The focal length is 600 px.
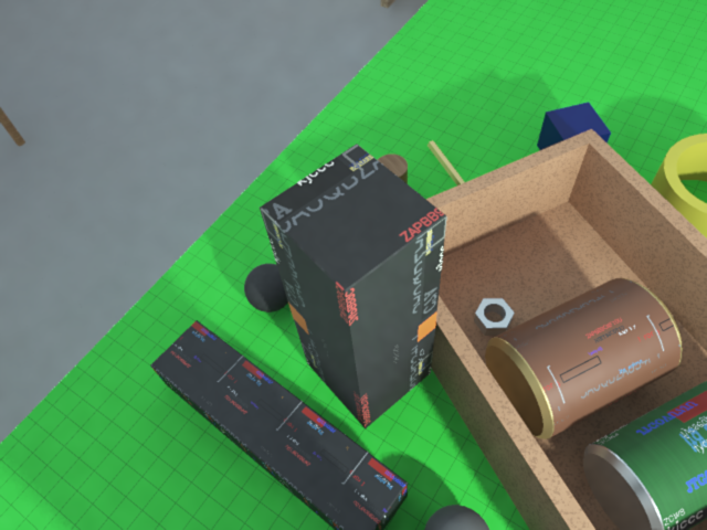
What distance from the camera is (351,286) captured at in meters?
0.276

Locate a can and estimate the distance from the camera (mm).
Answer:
(584, 354), 376 mm

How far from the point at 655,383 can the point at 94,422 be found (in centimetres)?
41.9

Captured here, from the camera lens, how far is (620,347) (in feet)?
1.244

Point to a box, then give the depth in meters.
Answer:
(360,277), 0.278 meters

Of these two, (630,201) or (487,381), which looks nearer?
(487,381)

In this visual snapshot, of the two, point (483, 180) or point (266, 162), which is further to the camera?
point (266, 162)

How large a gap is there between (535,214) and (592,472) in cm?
23.0

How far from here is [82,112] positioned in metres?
2.058

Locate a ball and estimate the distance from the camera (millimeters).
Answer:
[265, 288], 465 millimeters

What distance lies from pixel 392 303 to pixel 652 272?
0.856 feet

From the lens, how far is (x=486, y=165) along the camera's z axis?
1.870ft

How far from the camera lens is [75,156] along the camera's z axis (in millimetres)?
1939

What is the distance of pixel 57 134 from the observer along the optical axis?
2004 mm

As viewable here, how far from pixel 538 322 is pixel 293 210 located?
0.193 m

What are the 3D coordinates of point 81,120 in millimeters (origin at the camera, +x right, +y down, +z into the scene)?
(-928, -491, 2033)

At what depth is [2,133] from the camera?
6.643ft

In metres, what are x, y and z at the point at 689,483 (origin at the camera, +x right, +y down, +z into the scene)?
(0.191, 0.124, 0.338)

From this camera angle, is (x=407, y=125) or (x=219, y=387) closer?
(x=219, y=387)

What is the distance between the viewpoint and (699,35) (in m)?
0.655
